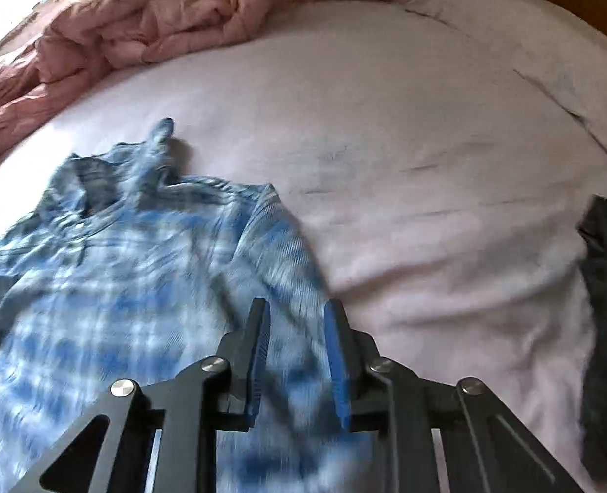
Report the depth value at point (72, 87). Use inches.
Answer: Estimated at 17.4 in.
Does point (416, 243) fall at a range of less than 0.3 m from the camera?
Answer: yep
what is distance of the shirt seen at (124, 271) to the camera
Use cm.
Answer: 19.8 cm.
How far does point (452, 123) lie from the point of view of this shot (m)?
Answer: Approximately 0.246 m.
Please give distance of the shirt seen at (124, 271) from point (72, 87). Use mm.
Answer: About 567 mm.
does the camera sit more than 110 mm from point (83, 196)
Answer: yep
